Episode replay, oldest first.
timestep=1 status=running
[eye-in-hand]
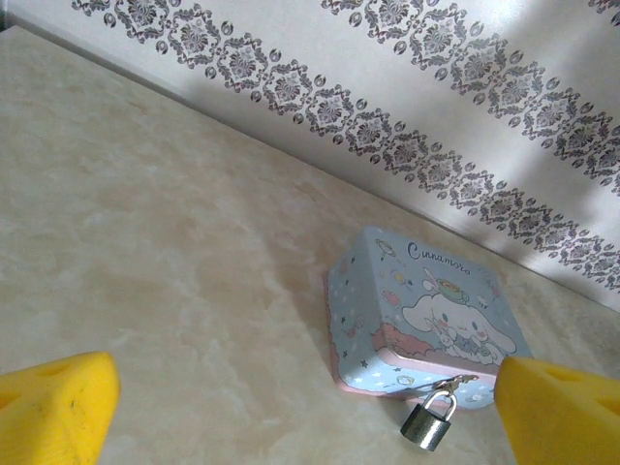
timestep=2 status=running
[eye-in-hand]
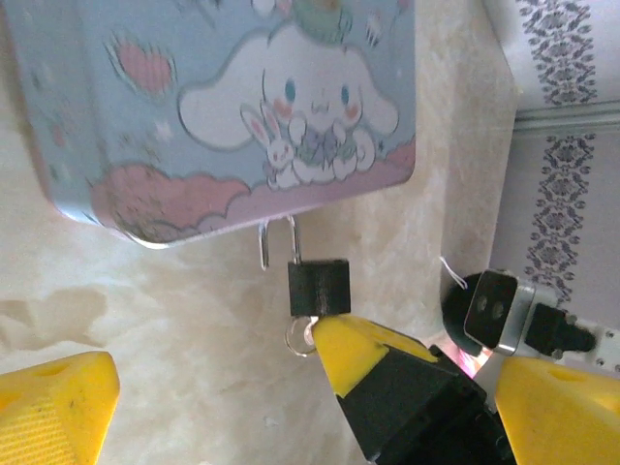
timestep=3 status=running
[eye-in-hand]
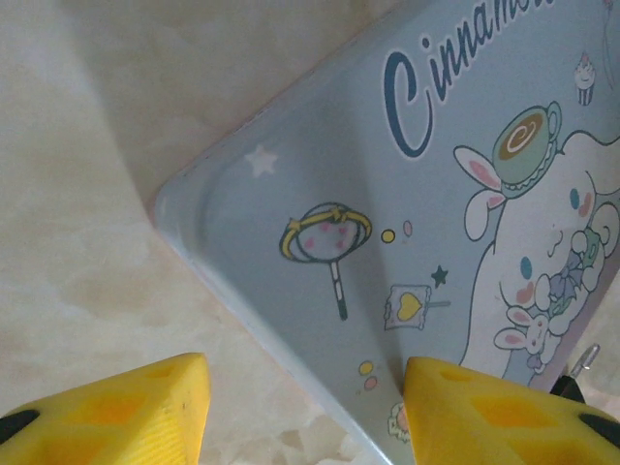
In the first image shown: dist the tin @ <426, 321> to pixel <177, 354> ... 19.2 cm
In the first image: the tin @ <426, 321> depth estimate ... 30.4 cm
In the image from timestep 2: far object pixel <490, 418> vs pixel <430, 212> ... pixel <430, 212>
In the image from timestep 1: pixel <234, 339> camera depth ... 29.7 cm
